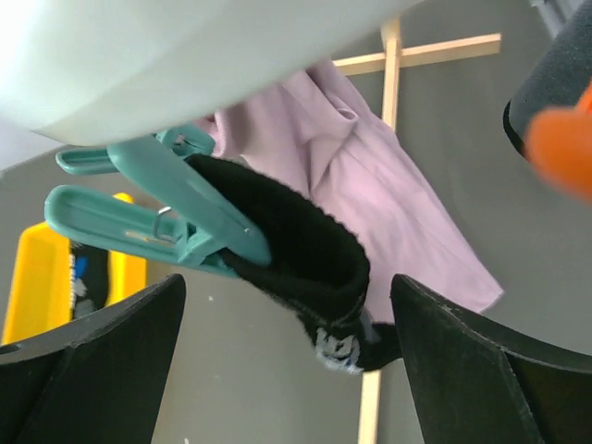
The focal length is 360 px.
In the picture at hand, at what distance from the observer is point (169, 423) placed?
1.604 ft

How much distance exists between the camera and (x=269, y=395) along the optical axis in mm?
449

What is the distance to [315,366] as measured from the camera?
43.9cm

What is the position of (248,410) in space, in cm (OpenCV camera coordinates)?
(-6.0, 23.3, 45.4)

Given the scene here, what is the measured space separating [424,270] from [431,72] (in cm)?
29.3

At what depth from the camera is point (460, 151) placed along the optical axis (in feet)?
1.492

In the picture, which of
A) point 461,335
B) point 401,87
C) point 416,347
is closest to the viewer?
point 461,335

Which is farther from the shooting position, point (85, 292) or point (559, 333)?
point (85, 292)

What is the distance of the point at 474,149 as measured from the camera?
449 millimetres

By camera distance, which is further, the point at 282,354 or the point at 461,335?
the point at 282,354

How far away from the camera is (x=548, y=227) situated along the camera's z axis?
393 mm

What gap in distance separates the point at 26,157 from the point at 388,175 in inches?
33.16

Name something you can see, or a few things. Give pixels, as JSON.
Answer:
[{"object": "teal clip", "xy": [176, 217]}]

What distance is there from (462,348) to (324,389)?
0.382 m

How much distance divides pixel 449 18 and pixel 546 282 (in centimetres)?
39.0

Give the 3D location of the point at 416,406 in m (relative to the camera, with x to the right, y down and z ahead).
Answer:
(0.039, 0.058, 0.115)

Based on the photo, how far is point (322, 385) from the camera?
430 millimetres

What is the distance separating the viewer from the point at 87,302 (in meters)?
0.592
